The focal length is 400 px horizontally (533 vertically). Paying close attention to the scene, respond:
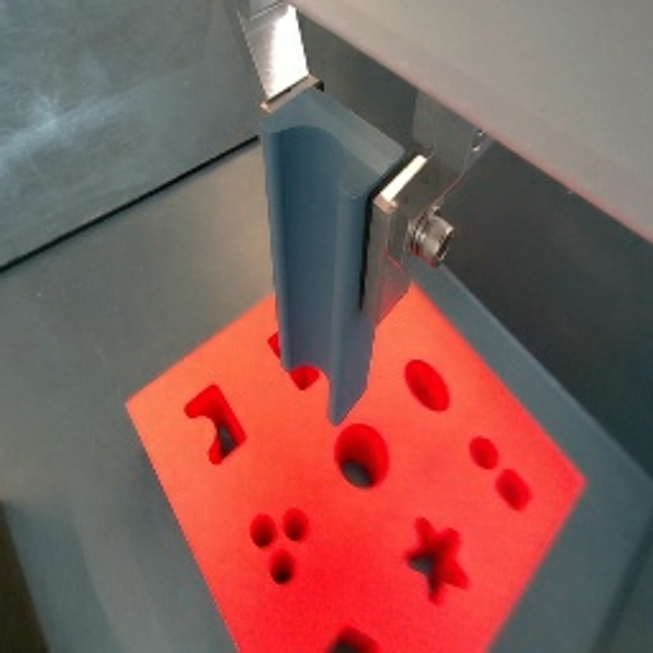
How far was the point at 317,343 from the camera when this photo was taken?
0.560 feet

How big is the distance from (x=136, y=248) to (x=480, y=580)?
1.213 feet

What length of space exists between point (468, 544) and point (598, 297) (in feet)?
0.653

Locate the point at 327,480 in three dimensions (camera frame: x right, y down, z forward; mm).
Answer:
(6, 76, 260)

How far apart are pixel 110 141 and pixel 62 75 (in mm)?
59

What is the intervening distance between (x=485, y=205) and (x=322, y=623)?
11.90 inches

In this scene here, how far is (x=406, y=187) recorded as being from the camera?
0.106m

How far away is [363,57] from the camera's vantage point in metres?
0.418

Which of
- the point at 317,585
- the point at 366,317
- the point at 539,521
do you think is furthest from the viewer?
the point at 539,521

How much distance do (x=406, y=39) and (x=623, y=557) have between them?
36.2cm

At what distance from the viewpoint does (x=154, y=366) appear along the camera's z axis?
34.4cm

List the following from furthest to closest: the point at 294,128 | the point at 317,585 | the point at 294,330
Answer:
the point at 317,585, the point at 294,330, the point at 294,128

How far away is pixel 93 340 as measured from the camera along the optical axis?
35.0cm

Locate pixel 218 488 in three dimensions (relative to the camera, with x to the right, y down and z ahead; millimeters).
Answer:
(-64, 77, 252)

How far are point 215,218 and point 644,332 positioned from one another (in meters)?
0.398

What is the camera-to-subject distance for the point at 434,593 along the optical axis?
245 mm

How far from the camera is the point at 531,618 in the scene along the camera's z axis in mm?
280

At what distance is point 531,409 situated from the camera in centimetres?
35.6

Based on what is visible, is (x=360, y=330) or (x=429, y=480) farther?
(x=429, y=480)

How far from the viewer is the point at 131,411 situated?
0.886 ft

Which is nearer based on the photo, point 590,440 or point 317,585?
point 317,585

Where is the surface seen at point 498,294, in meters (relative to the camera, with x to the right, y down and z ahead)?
(0.177, -0.024, 0.390)

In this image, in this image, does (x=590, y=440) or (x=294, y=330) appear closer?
(x=294, y=330)
